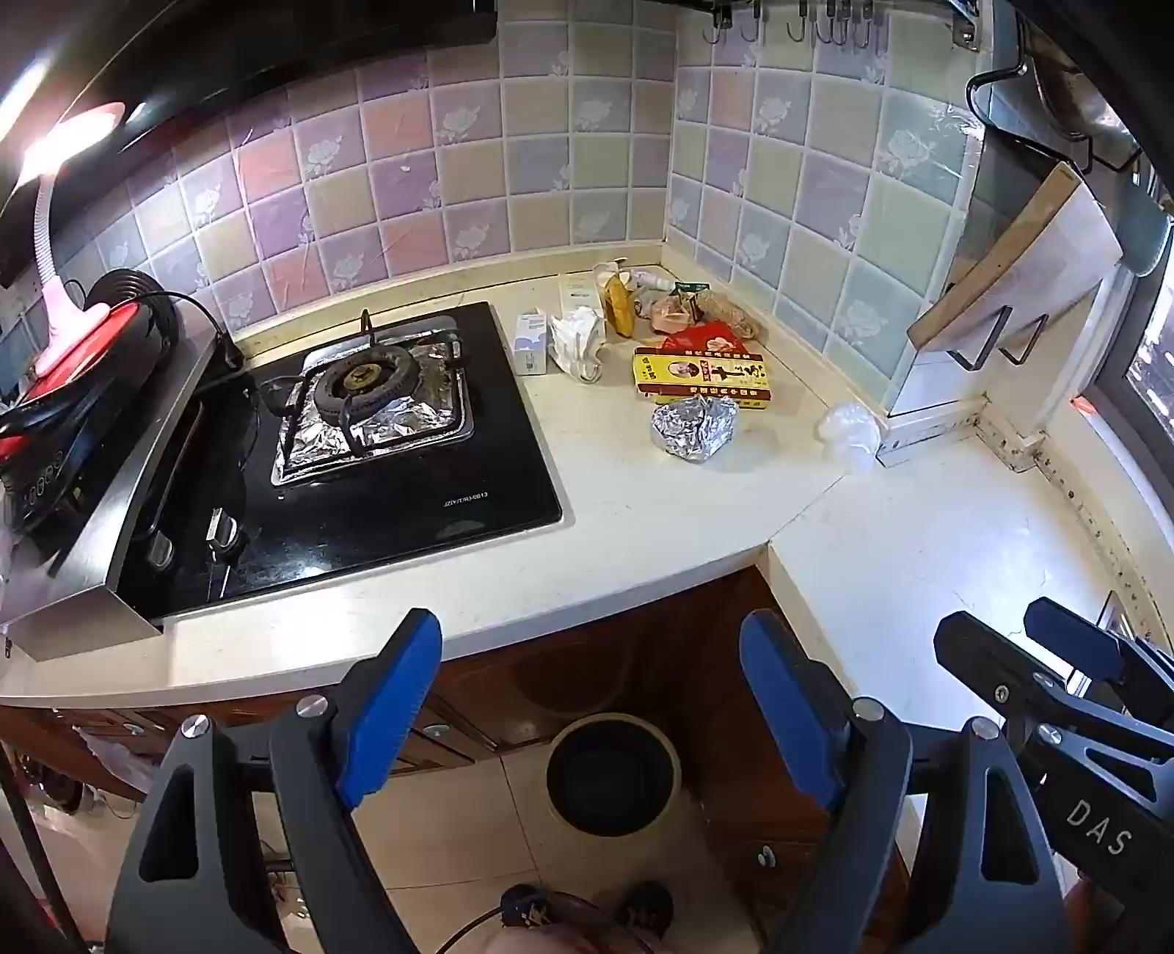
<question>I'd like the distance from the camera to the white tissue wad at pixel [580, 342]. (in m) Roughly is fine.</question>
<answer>0.44 meters or so.</answer>
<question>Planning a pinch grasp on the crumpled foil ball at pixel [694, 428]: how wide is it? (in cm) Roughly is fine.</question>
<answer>8 centimeters, roughly.</answer>
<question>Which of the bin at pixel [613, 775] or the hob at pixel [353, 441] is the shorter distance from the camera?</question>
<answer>The hob.</answer>
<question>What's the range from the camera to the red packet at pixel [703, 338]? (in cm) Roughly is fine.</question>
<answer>The depth is 52 centimeters.</answer>
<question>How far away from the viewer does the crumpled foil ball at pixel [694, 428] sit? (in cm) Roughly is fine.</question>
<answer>Maybe 39 centimeters.</answer>
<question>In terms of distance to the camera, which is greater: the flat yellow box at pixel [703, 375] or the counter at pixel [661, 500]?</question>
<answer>That's the flat yellow box.</answer>
